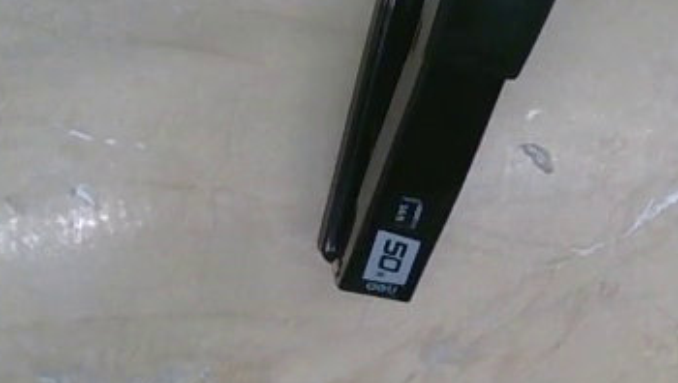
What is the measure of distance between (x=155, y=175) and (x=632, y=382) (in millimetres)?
195

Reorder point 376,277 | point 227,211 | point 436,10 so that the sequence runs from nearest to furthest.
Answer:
point 436,10 → point 376,277 → point 227,211

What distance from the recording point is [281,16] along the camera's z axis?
25.7cm

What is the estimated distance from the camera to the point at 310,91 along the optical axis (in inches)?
10.43

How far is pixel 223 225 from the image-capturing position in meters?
0.277

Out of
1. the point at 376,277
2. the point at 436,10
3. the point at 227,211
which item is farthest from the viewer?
the point at 227,211

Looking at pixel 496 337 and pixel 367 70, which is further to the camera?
pixel 496 337

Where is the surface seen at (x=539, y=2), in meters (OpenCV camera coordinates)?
(0.048, -0.044, 0.200)

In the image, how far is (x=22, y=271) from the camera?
0.276 metres

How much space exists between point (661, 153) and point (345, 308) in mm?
122

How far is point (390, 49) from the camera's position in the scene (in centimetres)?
24.9

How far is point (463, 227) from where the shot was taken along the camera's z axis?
0.935ft

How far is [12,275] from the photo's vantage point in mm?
276

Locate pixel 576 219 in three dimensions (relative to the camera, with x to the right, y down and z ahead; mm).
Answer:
(84, 10, 288)

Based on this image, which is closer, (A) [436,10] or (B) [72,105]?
(A) [436,10]

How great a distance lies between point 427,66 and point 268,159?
7.8 centimetres

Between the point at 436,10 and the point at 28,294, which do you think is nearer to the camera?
the point at 436,10

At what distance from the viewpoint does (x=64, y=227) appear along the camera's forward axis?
27.2 cm

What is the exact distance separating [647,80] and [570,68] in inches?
1.09

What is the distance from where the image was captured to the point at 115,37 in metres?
0.255

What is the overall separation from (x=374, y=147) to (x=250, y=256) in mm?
58

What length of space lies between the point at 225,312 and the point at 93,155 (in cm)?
6.7

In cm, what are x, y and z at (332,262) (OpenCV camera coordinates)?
(-0.2, 2.4, 28.3)
